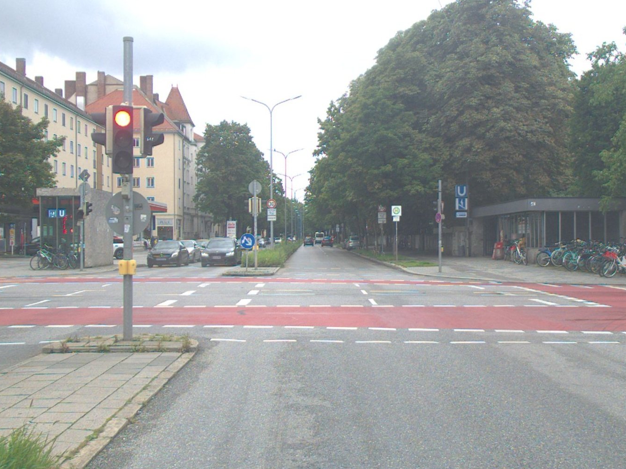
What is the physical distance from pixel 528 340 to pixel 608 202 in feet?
79.7

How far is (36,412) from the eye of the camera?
252 inches

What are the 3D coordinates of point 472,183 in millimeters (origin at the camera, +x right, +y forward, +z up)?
(10507, 49208, 3236)

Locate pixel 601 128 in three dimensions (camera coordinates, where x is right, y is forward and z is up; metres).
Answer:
(15.11, 39.16, 5.33)

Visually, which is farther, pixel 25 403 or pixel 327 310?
pixel 327 310

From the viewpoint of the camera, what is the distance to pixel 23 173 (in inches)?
2015

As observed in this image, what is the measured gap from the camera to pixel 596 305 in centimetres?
1684

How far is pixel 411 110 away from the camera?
5849 centimetres

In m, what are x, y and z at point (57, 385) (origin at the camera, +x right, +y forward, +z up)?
(-2.54, 7.55, -1.43)

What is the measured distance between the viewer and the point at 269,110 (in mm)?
50932

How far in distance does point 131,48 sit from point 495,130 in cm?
3829

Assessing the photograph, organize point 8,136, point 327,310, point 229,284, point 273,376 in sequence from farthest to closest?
point 8,136
point 229,284
point 327,310
point 273,376

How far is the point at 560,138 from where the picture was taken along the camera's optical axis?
48.5 m

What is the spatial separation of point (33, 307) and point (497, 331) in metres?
10.4

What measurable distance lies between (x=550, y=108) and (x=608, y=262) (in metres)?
22.0

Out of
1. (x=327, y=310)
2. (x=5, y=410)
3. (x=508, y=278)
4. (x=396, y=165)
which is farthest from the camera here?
(x=396, y=165)

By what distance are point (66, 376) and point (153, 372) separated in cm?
90

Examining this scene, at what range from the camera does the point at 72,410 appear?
21.1ft

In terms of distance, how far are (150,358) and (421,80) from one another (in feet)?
151

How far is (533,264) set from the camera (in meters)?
35.2

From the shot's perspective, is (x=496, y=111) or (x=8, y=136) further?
(x=8, y=136)

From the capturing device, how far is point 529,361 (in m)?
9.26

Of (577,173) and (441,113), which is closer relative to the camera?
(577,173)
